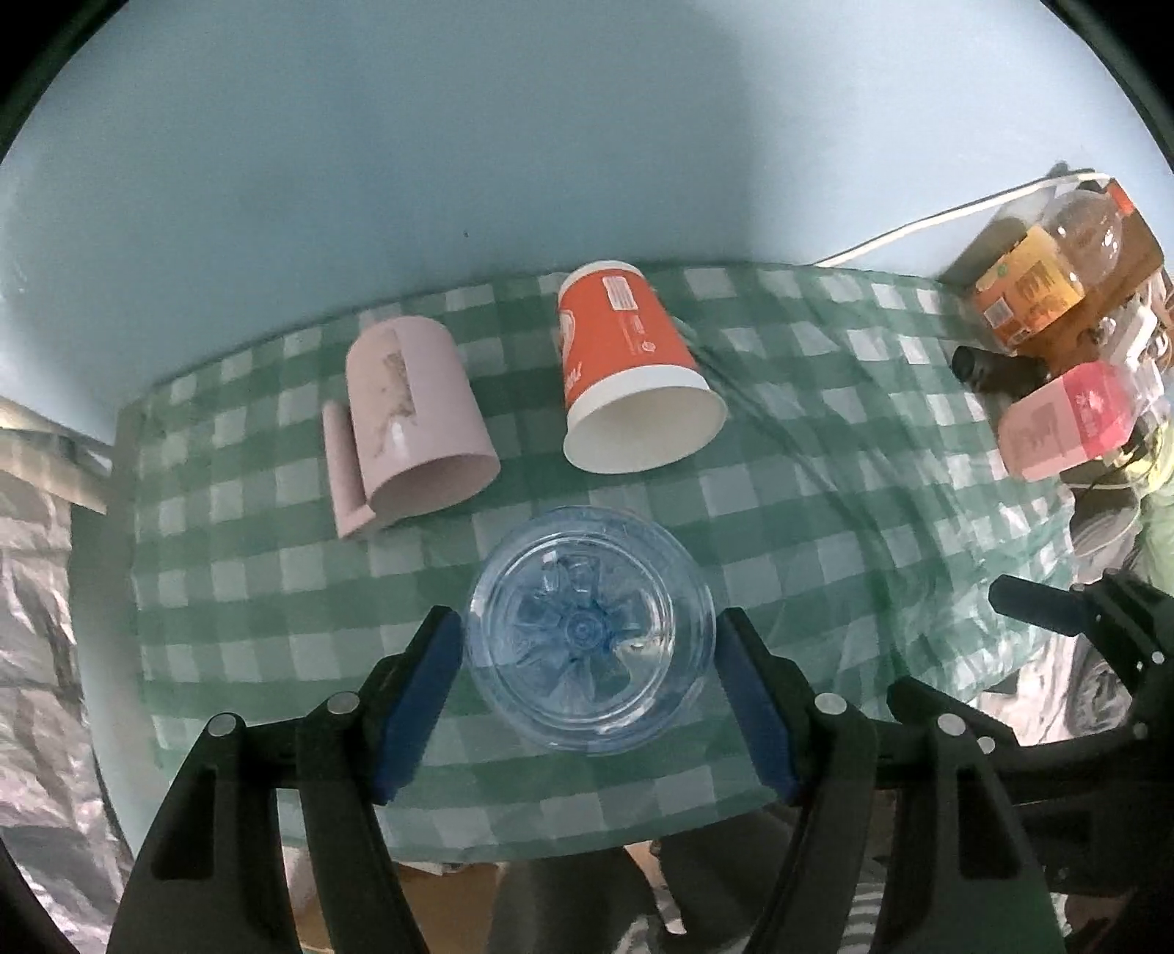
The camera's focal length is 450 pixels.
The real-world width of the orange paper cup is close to 6.9 centimetres.
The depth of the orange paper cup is 21.2 centimetres.
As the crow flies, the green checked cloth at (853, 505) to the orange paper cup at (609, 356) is 20.3 centimetres.
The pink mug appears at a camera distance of 19.7 centimetres.
